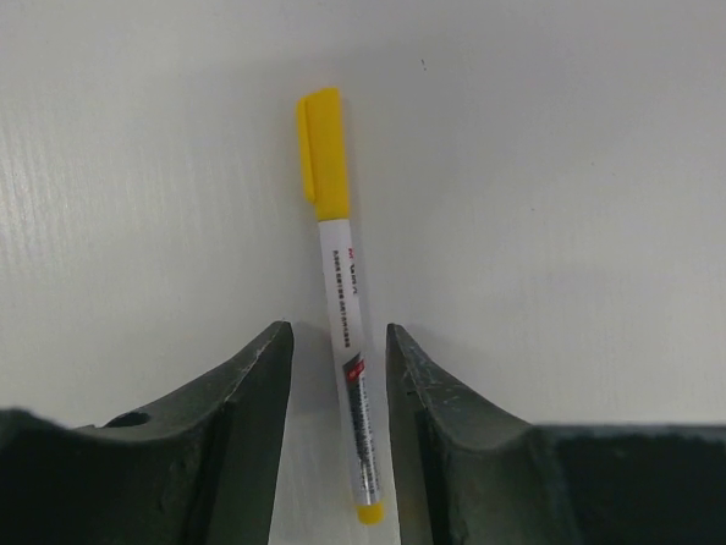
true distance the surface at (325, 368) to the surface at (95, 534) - 0.113 m
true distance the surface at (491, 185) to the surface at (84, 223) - 0.133 m
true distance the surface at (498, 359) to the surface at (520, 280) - 0.030 m
